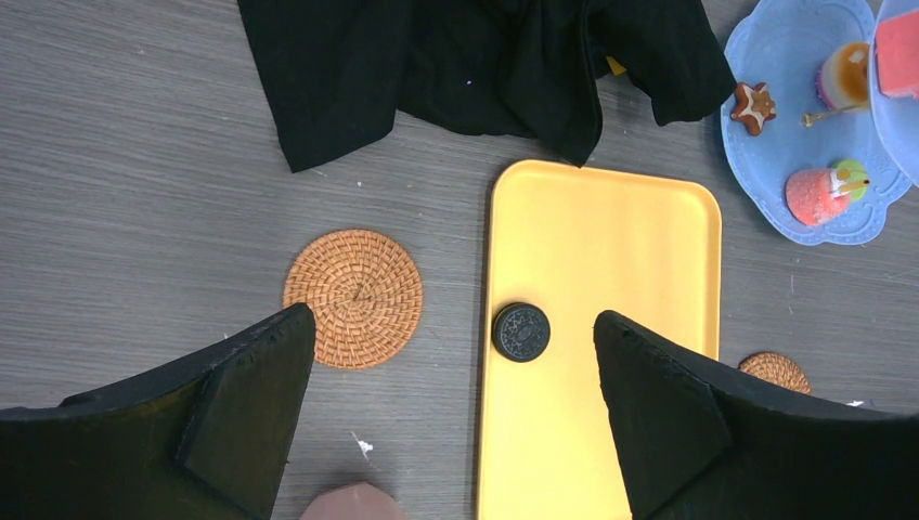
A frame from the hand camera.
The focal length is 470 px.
Find the left/right offset of the wicker coaster seen at (356, 278) relative to the tips of the gripper. Reply in plain English.
=> 7.0 cm left to line up with the wicker coaster seen at (356, 278).
left/right distance from the fingertips to the black cloth seen at (487, 65)
Tell me briefly.
=> Looks like 2.3 cm right.
The yellow tray seen at (604, 243) sideways from the fingers: how far? Tell me briefly.
=> Approximately 12.4 cm right.
The gripper must shift which way to line up with the dark round cookie seen at (521, 330), left or right? Tell me briefly.
=> Right, that's it.
How far ahead of the fingertips, in the direction they point, is the yellow tray seen at (604, 243)? Tell me briefly.
=> 18.2 cm more.
remaining fingertip advance to the wicker coaster seen at (356, 278)? Tell me briefly.
=> Approximately 12.0 cm.
What's the camera's distance to the black cloth seen at (487, 65)? Tell me briefly.
=> Maybe 34.4 cm.
Determine if the end effector, advanced 17 cm along its pointing direction, would still be short of the dark round cookie seen at (521, 330).
=> No
